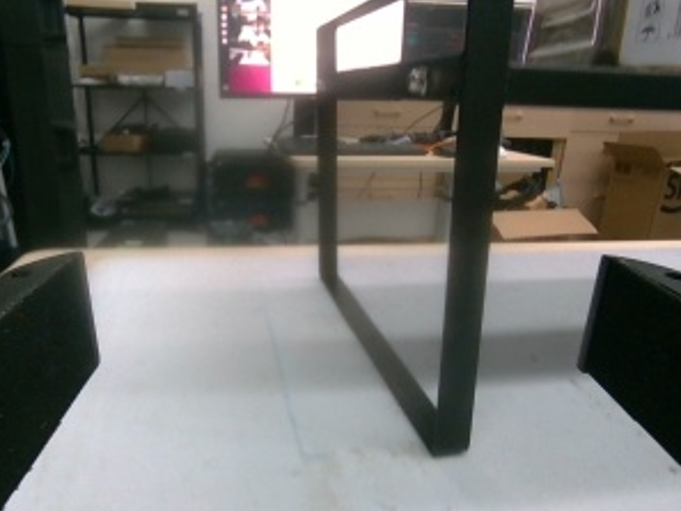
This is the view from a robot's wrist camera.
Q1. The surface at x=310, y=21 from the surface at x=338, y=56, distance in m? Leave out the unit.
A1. 1.36

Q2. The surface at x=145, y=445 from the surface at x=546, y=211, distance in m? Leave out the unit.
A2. 2.40

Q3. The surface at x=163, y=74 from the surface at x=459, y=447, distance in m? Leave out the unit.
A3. 2.79

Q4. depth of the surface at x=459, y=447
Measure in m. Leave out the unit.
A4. 0.20

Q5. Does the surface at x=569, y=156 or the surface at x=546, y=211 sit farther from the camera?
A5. surface at x=569, y=156

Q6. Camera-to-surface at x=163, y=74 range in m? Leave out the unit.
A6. 2.58

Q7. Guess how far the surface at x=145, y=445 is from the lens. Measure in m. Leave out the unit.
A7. 0.20

